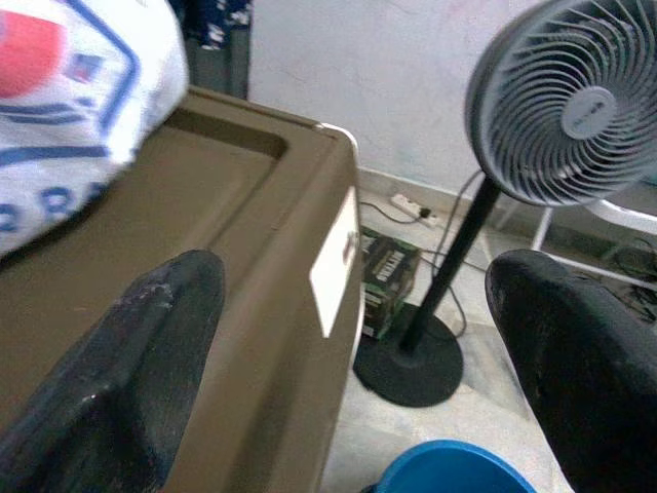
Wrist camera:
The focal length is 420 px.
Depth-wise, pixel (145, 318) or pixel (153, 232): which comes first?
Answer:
Pixel (145, 318).
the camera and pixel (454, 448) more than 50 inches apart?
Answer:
No.
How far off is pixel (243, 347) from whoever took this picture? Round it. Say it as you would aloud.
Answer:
Six inches.
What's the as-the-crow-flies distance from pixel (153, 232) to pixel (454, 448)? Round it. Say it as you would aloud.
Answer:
Twenty-three inches.
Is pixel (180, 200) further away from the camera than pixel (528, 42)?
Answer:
No.
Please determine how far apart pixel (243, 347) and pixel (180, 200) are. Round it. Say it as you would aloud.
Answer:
Four inches.
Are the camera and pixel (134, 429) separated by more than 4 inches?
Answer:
No.
